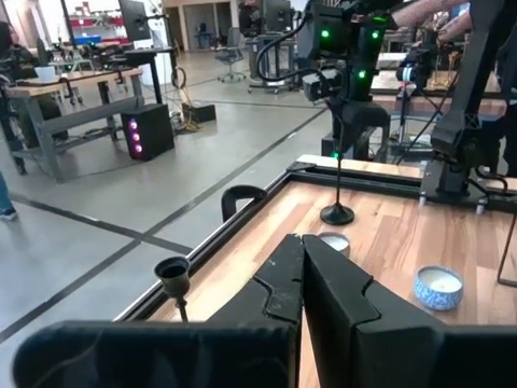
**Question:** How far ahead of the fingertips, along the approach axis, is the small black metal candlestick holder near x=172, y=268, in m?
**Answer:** About 0.188 m

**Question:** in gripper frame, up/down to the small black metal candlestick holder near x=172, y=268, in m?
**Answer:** Down: 0.120 m

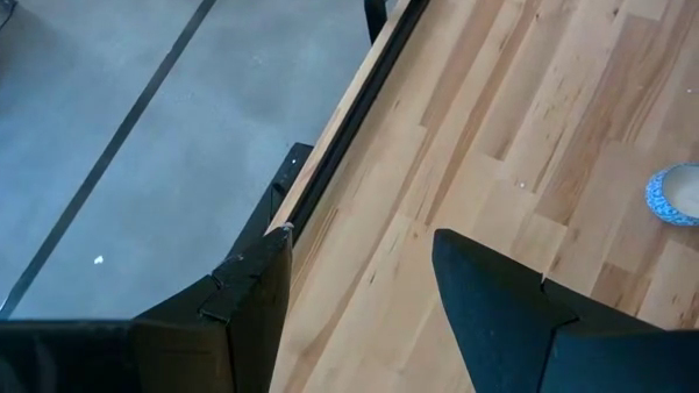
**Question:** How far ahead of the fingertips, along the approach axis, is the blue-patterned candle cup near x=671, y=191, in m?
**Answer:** About 0.260 m

